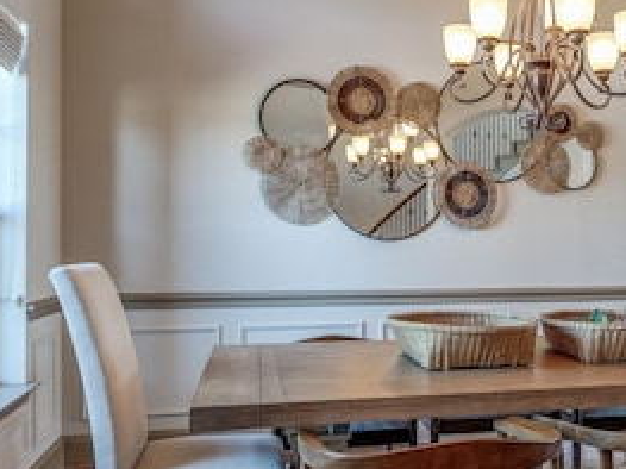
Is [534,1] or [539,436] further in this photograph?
[534,1]

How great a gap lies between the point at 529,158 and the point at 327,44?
1282mm

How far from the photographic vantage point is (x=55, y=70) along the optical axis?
3.77 m

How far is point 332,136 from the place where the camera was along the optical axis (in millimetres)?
3893

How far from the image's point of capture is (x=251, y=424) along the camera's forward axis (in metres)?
1.75

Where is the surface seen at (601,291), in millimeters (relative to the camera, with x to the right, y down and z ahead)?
(1679, 332, 4030)

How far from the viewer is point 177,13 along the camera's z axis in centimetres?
390

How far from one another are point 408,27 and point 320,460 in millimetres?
3008

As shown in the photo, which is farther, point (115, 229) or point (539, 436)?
point (115, 229)

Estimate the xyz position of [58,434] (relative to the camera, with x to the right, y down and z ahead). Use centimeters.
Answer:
(-118, 96, 378)

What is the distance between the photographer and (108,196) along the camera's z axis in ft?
12.7

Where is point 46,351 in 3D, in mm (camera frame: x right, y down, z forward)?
(-1180, 534, 3615)

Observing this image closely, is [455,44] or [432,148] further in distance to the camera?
[432,148]

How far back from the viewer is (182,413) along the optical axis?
3914 mm

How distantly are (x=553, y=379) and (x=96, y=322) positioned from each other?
4.17ft

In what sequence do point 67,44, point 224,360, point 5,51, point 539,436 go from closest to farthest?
point 539,436 < point 224,360 < point 5,51 < point 67,44

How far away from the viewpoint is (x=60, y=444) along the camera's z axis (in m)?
3.79

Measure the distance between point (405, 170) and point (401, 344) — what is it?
5.80ft

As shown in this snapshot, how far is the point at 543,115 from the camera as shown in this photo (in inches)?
96.7

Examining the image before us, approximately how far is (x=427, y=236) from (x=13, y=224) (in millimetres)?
1966

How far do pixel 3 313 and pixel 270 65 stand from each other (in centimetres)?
171

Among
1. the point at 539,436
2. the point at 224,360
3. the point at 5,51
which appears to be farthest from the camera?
the point at 5,51

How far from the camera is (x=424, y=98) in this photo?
394 cm
